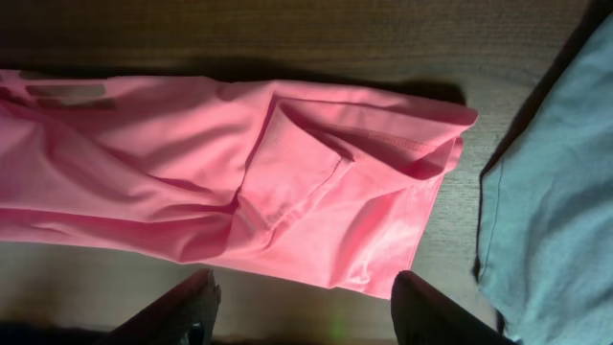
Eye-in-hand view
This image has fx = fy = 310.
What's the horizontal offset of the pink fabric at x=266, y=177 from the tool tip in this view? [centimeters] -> For the pink fabric at x=266, y=177: 2.6cm to the left.
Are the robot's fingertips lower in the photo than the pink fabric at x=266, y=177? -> Yes.
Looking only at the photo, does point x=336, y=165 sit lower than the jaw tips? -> No.
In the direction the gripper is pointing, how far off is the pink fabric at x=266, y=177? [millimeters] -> Still 118mm.
